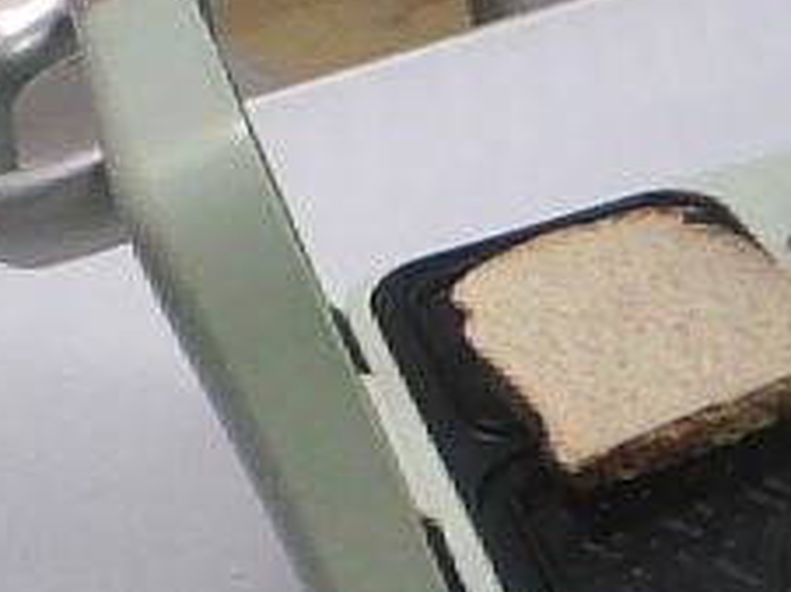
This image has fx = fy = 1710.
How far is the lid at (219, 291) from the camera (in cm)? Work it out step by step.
True size ~ 3.1 cm
Opposite edges: (168, 314), (306, 253)
Size in the image = sqrt((306 - 168)**2 + (314 - 253)**2) = 151 px
Depth = focal length * true size / size in the image = 1710 * 3.1 / 151 = 35.1 cm
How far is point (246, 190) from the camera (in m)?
0.340
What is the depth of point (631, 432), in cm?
51.0
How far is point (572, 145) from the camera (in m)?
0.812
